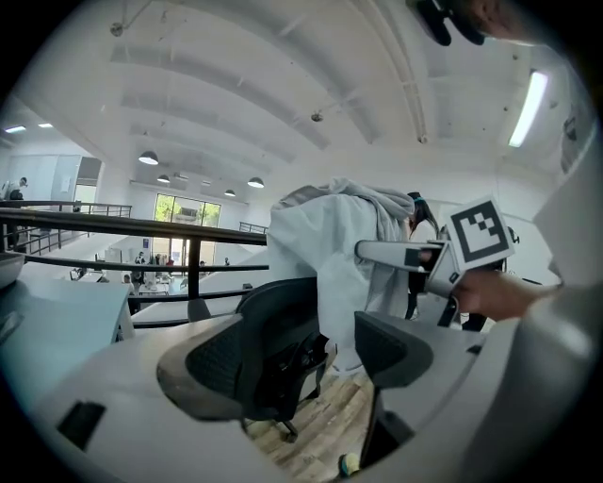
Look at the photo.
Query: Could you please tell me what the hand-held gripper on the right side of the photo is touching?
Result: A light grey cloth
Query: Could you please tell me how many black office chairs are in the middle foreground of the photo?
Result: There is one black office chair in the middle foreground.
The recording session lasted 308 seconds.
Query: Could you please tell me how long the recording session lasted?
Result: 308 seconds
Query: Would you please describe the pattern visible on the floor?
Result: Wood-grain planks
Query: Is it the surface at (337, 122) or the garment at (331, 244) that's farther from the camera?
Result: The surface at (337, 122).
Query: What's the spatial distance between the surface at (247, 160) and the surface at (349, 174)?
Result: Around 13 feet.
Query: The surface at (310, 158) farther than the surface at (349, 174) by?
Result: Around 3 feet.
